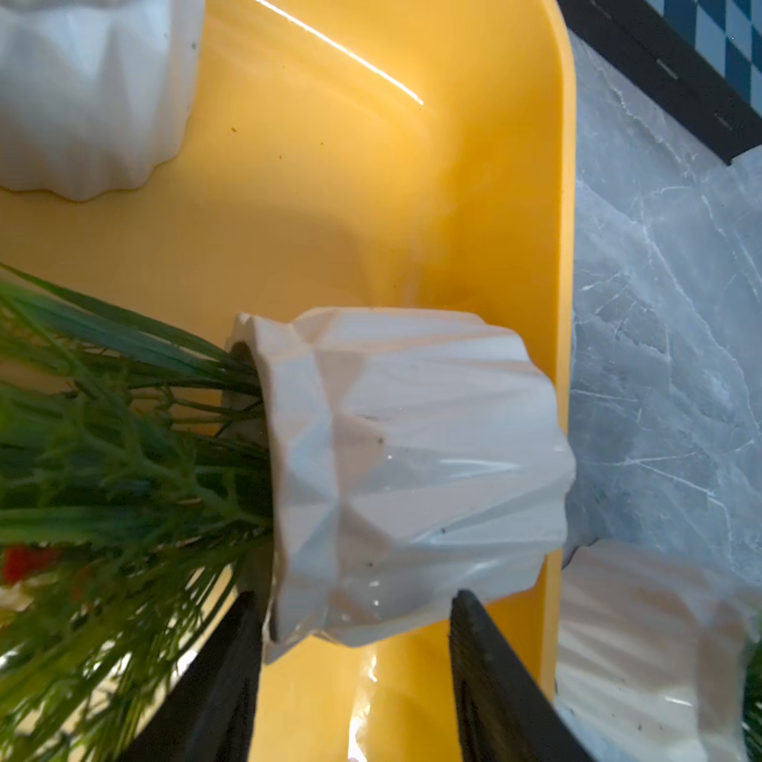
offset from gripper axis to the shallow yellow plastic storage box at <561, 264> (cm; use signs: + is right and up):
[7.3, 5.1]
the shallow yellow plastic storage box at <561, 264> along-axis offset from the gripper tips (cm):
9.4
